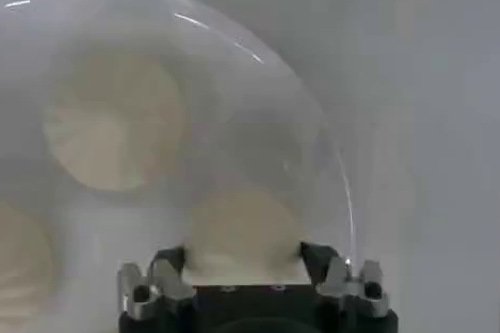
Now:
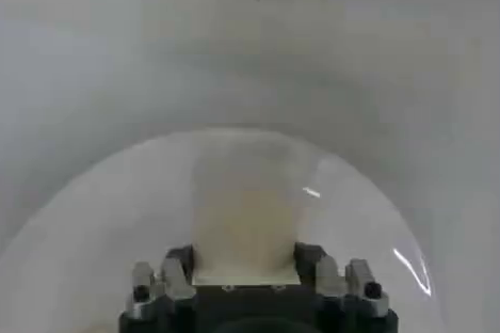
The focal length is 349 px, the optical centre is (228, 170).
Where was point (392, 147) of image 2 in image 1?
[307, 38]
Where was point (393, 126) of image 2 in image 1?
[309, 16]
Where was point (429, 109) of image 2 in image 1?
[347, 2]
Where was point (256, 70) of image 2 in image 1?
out of view
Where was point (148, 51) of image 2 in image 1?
out of view
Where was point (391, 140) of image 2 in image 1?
[306, 30]
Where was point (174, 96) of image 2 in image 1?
out of view
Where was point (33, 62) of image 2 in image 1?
out of view
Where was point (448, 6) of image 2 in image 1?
out of view
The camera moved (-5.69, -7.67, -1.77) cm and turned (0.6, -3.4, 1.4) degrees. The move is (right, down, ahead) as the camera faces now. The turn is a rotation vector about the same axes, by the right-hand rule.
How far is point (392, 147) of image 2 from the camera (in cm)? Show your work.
Same point in image 1: (307, 38)
Lens distortion: small
Corrected for the turn = (307, 38) rotated by (-0.6, 3.4, -1.4) degrees = (325, 38)
Parallax in y = 38 - 147 = -109 px
Pixels from centre = 38 - 170 = -132 px
Depth = (focal length · move down - pixels from centre · move ahead) / parallax = (349 · (-7.67) - (-132) · (-1.77)) / (-109) = (-2676.83 - 233.64) / (-109) = -2910.47 / (-109) = 26.7 cm
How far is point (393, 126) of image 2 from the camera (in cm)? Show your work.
Same point in image 1: (309, 16)
Lens distortion: small
Corrected for the turn = (309, 16) rotated by (-0.6, 3.4, -1.4) degrees = (327, 16)
Parallax in y = 16 - 126 = -110 px
Pixels from centre = 16 - 170 = -154 px
Depth = (focal length · move down - pixels from centre · move ahead) / parallax = (349 · (-7.67) - (-154) · (-1.77)) / (-110) = (-2676.83 - 272.58) / (-110) = -2949.41 / (-110) = 26.8 cm
